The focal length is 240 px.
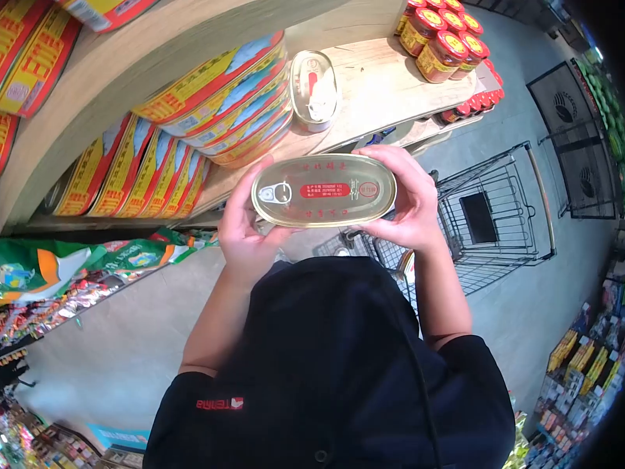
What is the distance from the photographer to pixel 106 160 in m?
0.14

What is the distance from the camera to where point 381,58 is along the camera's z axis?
37.2 cm

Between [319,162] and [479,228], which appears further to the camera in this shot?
[479,228]

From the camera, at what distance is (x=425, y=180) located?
0.734 feet

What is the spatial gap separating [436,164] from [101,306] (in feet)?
9.37

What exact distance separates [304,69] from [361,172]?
0.22 metres

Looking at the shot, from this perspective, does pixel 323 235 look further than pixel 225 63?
Yes

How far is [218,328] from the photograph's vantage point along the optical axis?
0.31 m

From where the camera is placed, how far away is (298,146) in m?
0.36

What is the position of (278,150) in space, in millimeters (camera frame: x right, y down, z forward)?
(-51, -132, 361)

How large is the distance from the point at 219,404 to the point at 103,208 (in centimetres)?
23.5

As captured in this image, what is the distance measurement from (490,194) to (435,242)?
786 mm

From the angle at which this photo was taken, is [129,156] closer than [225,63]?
No

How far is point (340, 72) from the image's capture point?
36.8cm

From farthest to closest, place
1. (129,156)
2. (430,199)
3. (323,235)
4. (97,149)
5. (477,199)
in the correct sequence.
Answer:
(323,235) → (477,199) → (430,199) → (129,156) → (97,149)

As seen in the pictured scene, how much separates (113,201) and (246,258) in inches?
6.38

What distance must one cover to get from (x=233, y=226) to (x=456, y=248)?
1.20 meters

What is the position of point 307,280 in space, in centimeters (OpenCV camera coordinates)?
(-0.8, 7.9, 40.5)

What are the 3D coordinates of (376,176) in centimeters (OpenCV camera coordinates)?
(6.6, -5.9, 23.4)

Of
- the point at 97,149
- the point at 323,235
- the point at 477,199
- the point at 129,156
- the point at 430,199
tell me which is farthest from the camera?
the point at 323,235

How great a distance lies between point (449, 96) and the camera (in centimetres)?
38.2

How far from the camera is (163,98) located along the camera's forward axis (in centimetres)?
11.8

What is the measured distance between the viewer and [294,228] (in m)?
0.26
